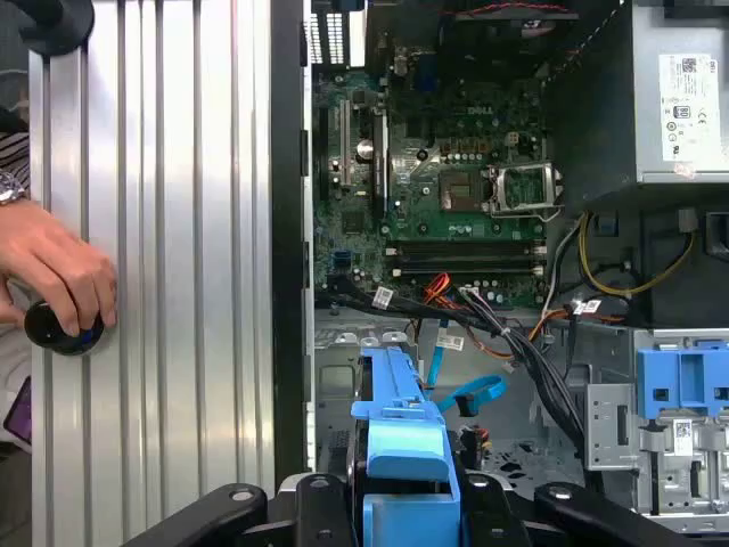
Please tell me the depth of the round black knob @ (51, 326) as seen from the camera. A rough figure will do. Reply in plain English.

From where the picture was taken, the round black knob @ (51, 326) is about 42 cm away.

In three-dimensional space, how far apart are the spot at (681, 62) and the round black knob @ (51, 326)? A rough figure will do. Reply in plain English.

Measured point to point, the spot at (681, 62) and the round black knob @ (51, 326) are 57 cm apart.

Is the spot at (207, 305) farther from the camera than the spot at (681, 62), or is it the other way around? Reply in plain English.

Between the spot at (207, 305) and the spot at (681, 62), the one lying at greater depth is the spot at (207, 305).

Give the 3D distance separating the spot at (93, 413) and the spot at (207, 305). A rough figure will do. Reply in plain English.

The straight-line distance between the spot at (93, 413) and the spot at (207, 305) is 16 cm.

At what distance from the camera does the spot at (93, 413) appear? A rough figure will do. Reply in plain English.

The spot at (93, 413) has a depth from the camera of 47 cm.

